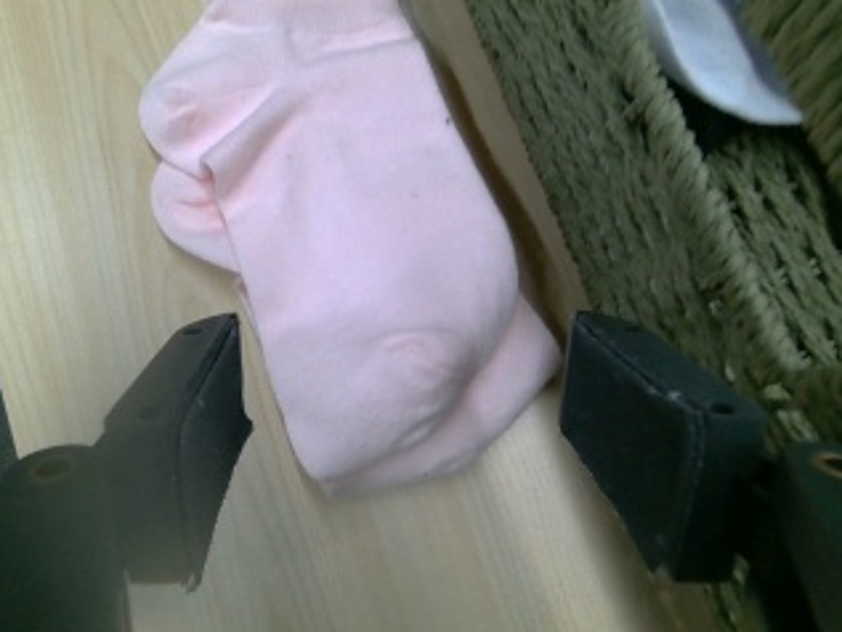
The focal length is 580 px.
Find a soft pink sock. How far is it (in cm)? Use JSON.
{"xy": [320, 189], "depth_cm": 18.0}
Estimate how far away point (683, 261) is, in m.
0.121
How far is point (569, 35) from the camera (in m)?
0.134
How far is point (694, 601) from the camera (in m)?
0.152
